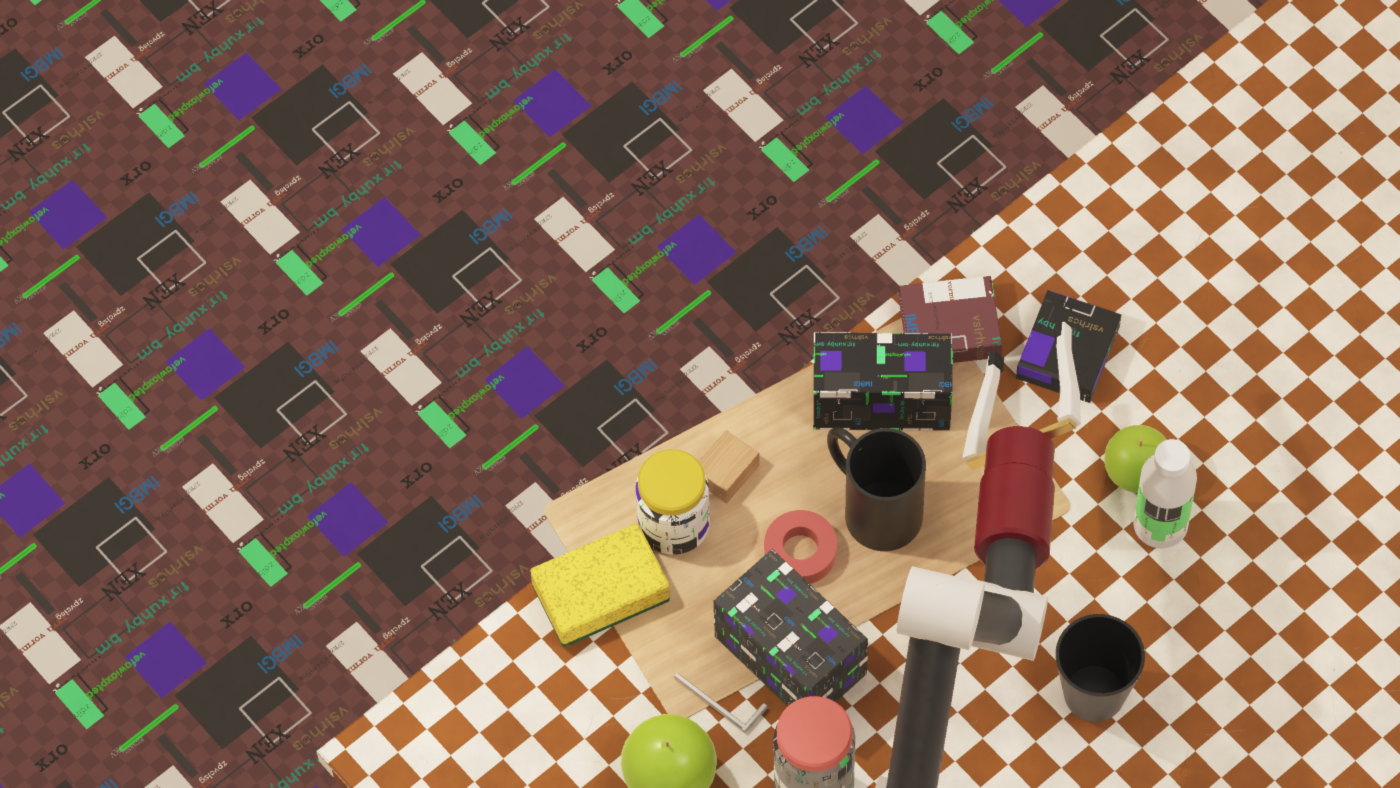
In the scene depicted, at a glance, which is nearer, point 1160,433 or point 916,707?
point 916,707

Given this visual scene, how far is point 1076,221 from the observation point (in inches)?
166.95

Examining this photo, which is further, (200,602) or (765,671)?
(200,602)

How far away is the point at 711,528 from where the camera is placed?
4.109 metres

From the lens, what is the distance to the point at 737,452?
411.1cm

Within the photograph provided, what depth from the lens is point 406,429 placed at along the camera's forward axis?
5122 millimetres

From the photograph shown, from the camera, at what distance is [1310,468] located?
162.43 inches

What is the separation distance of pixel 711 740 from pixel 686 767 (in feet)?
0.161

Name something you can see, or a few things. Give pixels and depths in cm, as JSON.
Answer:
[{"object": "mug", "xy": [881, 486], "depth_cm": 412.0}, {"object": "box", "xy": [1085, 343], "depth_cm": 415.5}]

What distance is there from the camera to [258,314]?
518.9 cm

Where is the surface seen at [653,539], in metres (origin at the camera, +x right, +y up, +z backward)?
(-0.041, -0.129, -4.076)

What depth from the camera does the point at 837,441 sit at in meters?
4.081

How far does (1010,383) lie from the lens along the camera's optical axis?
4169mm

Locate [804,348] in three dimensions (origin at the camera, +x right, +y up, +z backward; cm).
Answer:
(11.7, 5.1, -515.7)

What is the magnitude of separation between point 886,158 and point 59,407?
3.205ft

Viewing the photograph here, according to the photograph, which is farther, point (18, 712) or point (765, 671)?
point (18, 712)

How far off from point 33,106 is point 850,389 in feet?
5.125

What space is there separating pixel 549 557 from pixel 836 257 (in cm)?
48.7
